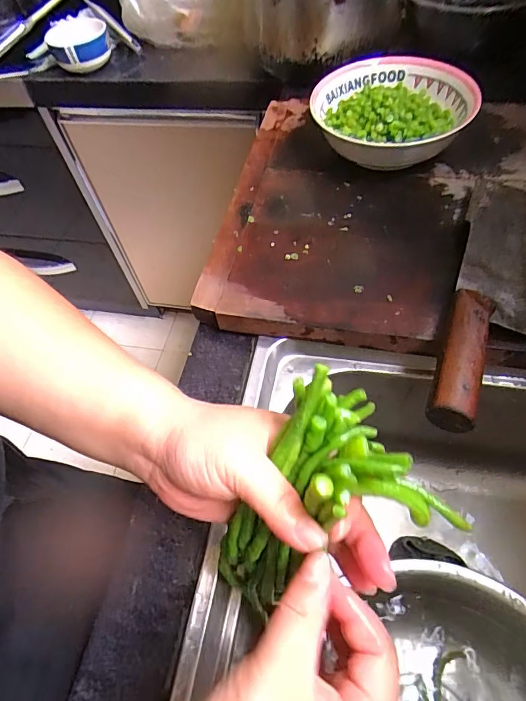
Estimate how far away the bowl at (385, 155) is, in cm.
50.8
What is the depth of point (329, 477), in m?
0.190
